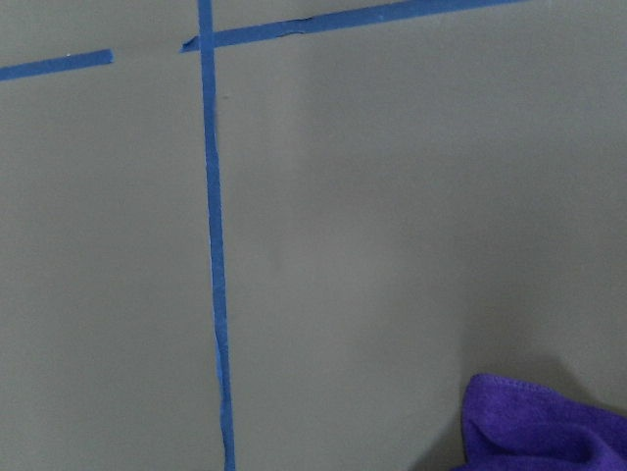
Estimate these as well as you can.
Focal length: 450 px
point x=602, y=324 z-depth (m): 0.249
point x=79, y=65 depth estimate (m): 0.318
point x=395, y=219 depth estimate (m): 0.272
